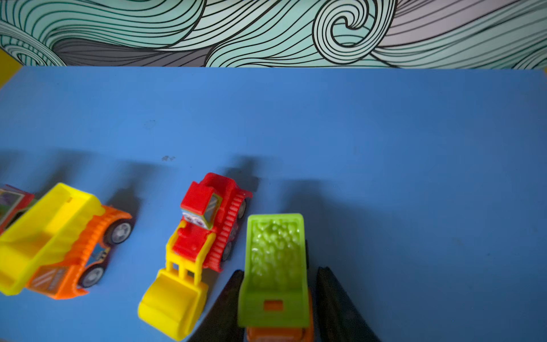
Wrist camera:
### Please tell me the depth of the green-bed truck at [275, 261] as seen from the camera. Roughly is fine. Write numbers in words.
seventy-nine millimetres

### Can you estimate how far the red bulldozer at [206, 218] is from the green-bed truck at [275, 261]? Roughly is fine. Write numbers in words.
thirty-eight millimetres

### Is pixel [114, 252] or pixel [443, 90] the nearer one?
pixel [114, 252]

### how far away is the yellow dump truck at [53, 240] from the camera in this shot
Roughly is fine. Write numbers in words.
eighty-nine millimetres

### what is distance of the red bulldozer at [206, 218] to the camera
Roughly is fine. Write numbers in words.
ninety-three millimetres

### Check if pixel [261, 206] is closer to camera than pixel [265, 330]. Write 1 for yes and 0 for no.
0

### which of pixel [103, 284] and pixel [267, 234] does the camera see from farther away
pixel [103, 284]

